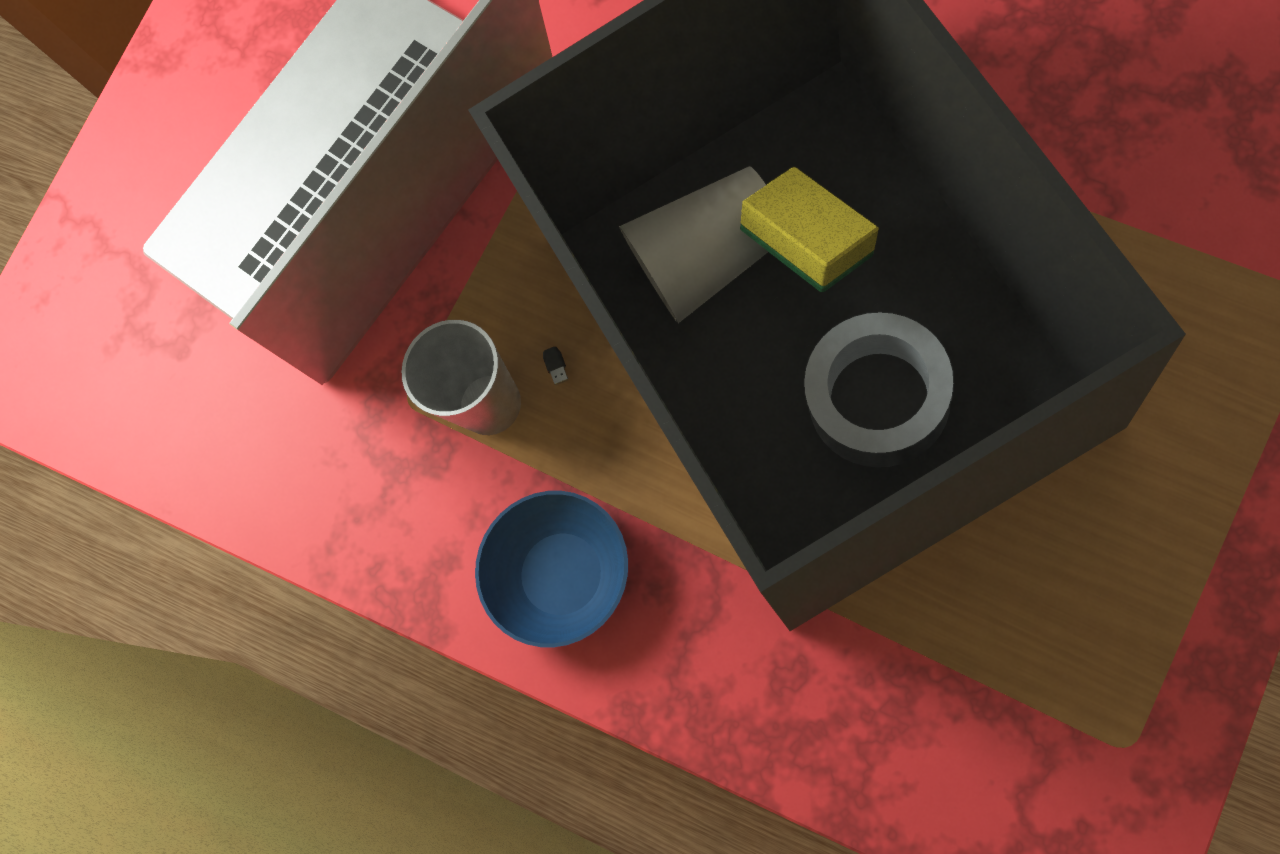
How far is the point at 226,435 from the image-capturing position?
1.140 meters

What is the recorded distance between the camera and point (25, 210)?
7.267 ft

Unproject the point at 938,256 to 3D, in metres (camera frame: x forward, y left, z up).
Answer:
(1.053, -0.241, 0.138)

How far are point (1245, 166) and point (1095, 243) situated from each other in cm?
30.7

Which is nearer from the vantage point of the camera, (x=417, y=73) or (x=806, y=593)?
(x=806, y=593)

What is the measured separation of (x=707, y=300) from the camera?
1.082 meters

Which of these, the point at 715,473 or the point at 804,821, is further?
the point at 715,473

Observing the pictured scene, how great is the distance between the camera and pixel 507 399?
1043 mm

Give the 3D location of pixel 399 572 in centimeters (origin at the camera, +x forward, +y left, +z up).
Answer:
(107.7, 19.9, -12.0)

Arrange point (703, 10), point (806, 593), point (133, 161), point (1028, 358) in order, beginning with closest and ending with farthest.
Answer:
point (806, 593) → point (703, 10) → point (1028, 358) → point (133, 161)

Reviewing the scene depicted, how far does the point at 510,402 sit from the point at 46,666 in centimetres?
60.4

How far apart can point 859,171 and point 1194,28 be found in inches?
11.59

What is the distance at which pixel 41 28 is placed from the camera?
6.444 feet

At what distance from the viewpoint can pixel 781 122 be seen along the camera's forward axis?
111.1 cm

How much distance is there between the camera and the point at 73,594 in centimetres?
201.0

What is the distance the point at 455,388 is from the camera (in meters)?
1.086

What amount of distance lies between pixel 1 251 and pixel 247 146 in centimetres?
123.4
